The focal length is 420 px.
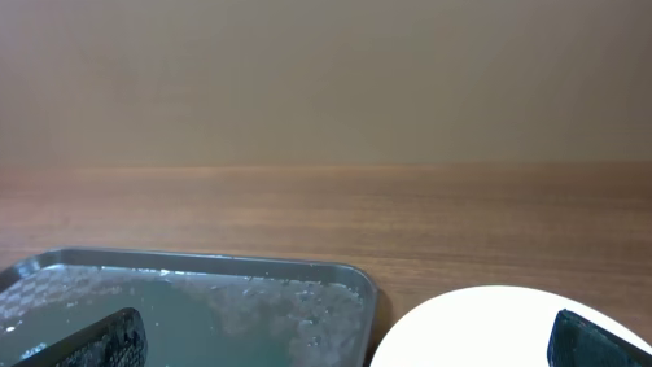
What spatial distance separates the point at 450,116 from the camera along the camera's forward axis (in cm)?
57.3

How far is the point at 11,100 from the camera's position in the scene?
2.412ft

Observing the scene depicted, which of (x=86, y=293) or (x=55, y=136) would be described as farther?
(x=55, y=136)

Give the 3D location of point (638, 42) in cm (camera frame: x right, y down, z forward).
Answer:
(37.5, -17.0, 47.8)

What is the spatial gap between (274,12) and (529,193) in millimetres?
405

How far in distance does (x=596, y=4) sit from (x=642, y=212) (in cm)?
24.5

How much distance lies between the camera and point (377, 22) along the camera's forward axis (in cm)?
53.8

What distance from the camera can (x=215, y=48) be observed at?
60.6 cm

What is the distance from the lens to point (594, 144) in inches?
21.44

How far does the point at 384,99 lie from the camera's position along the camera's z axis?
0.58 m

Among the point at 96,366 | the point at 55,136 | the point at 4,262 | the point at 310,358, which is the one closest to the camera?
the point at 96,366

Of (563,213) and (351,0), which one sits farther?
(351,0)

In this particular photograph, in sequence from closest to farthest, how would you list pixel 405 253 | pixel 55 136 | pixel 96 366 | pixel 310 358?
pixel 96 366, pixel 310 358, pixel 405 253, pixel 55 136

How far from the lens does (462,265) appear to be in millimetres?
398

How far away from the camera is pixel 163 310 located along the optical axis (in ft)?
1.29

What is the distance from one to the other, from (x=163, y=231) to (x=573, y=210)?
0.48 meters

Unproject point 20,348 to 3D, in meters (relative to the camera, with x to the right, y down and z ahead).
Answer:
(-0.260, 0.140, 0.372)

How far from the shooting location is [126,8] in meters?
0.61

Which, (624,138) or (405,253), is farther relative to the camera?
(624,138)

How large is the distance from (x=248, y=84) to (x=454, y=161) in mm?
321

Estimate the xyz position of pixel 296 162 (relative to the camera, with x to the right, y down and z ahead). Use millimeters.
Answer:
(-46, -33, 664)

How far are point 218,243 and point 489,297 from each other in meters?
0.30

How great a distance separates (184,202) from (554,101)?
516mm
